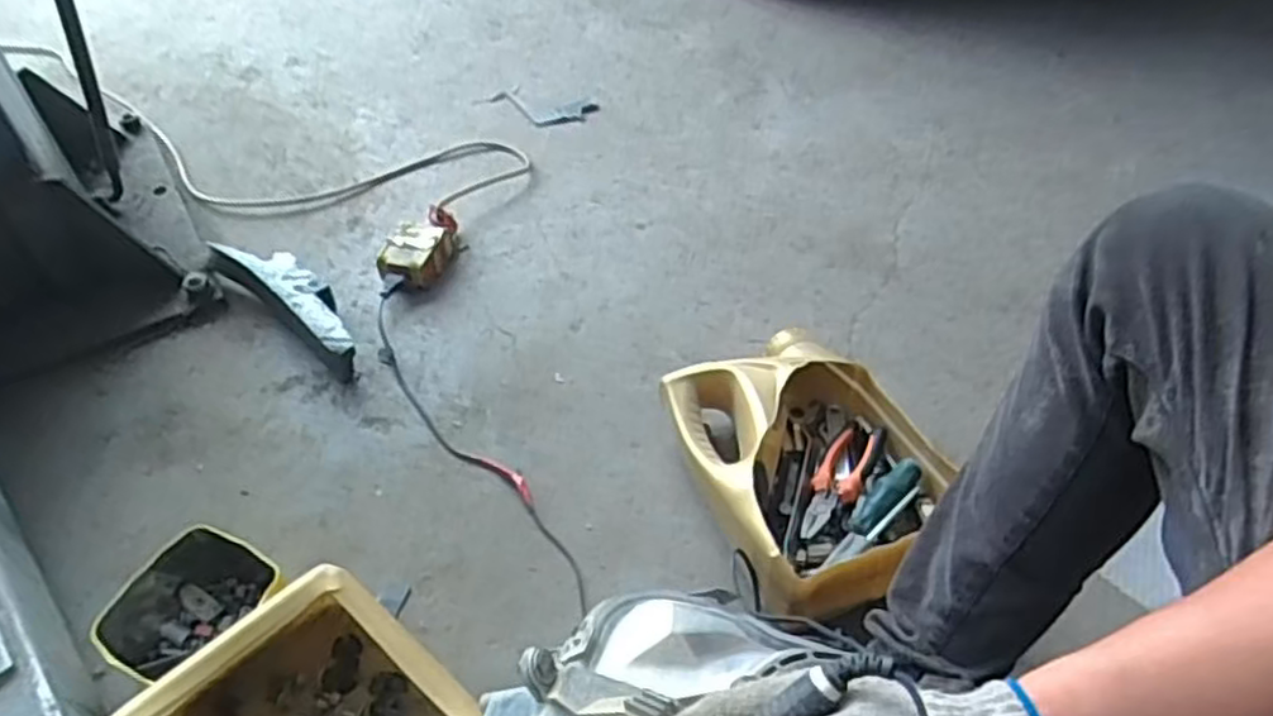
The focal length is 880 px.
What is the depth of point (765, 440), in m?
0.807
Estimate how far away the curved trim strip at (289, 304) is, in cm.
106.3
